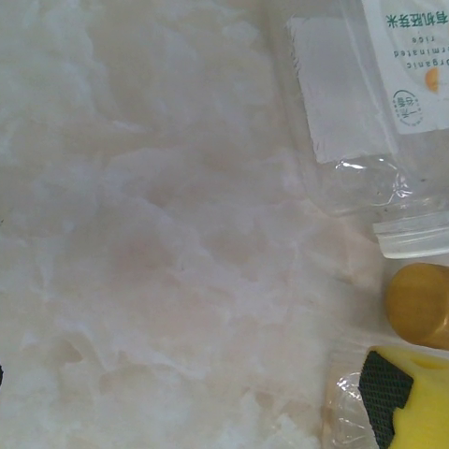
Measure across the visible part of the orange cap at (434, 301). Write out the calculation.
Real size: about 3.8 cm
Opposite edges: (427, 346), (440, 265)
Apparent size = sqrt((440 - 427)^2 + (346 - 265)^2) = 82 px
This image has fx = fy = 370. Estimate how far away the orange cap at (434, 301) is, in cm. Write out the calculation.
Distance = focal length * real size / apparent size = 370 * 3.8 / 82 = 17.1 cm
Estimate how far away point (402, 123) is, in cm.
15.2
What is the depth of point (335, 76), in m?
0.17
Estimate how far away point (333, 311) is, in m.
0.19
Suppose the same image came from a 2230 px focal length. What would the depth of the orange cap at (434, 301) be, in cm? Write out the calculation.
Distance = focal length * real size / apparent size = 2230 * 3.8 / 82 = 103.3 cm
